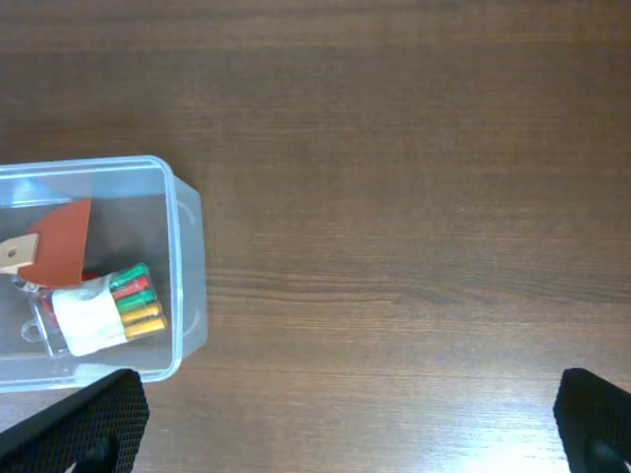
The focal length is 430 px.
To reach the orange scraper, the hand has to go left.
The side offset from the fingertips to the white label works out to 24.2 centimetres to the left.
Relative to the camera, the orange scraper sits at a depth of 42.1 centimetres.
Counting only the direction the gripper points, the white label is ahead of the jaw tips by 25.7 centimetres.
